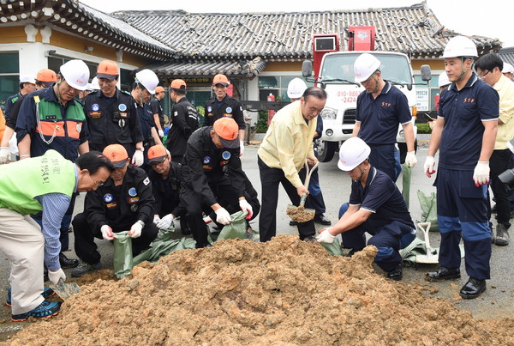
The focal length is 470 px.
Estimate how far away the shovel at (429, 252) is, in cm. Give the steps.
Endpoints: (427, 222), (427, 264)
Physical span ≈ 37.0 cm
Span in the image = 264 − 222 = 42 px
Distance from the camera = focal length × physical span ÷ span in the image = 470 × 37.0 ÷ 42 = 414.0 cm
